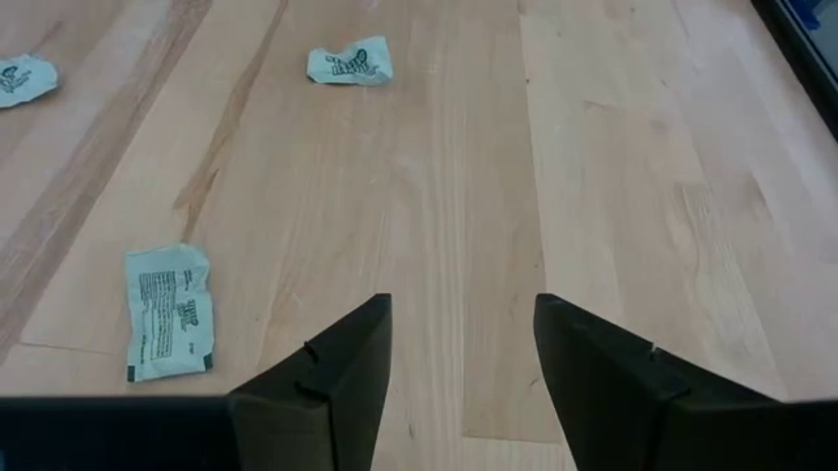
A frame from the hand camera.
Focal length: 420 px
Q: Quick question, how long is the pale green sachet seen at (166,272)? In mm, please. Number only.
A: 59
